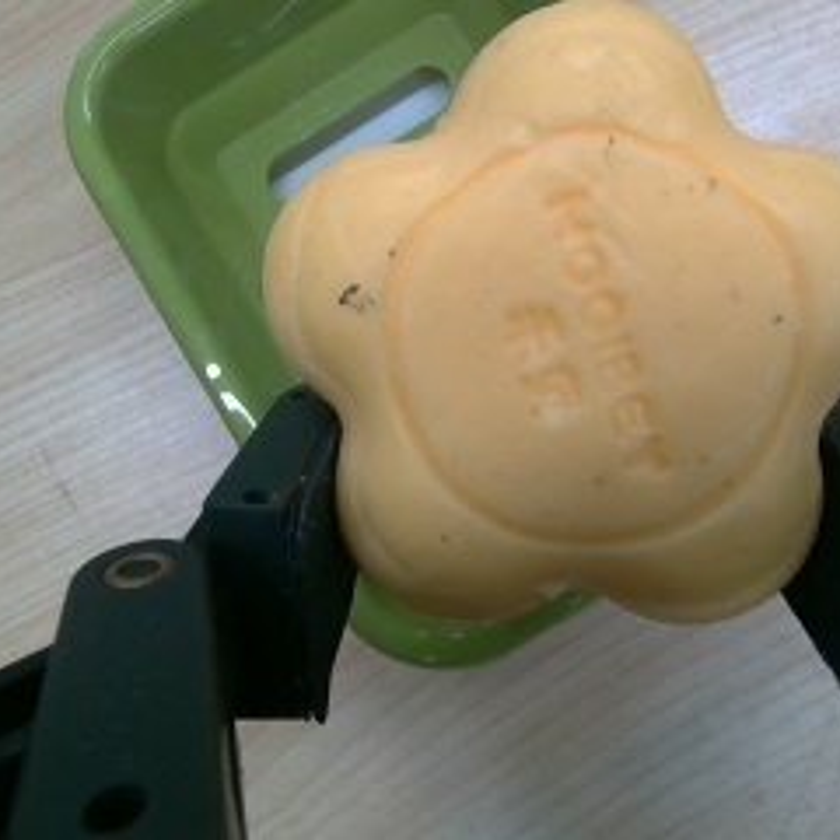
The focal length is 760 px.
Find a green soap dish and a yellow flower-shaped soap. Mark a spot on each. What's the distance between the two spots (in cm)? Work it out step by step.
Green soap dish: pixel (222, 85), depth: about 15.8 cm
Yellow flower-shaped soap: pixel (589, 285), depth: about 6.0 cm
Gap in the image plane: about 8.6 cm
Depth gap = 15.8 - 6.0 = 9.8 cm
Distance = sqrt(gap in the image plane^2 + depth gap^2) = sqrt(8.6^2 + 9.8^2) = 13.0 cm
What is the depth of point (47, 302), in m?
0.169
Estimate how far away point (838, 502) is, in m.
0.078
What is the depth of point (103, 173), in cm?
13.3
